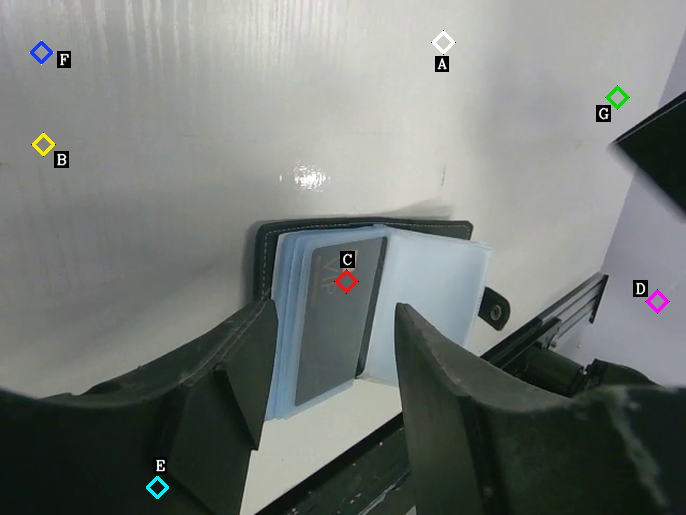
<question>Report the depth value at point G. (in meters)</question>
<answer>0.443 m</answer>
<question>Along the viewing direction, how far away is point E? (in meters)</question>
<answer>0.065 m</answer>
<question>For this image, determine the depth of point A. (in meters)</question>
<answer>0.220 m</answer>
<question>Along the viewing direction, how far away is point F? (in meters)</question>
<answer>0.109 m</answer>
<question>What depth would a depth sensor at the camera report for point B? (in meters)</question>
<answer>0.116 m</answer>
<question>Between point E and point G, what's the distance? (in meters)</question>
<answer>0.536 m</answer>
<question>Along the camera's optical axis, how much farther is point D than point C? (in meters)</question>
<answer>0.456 m</answer>
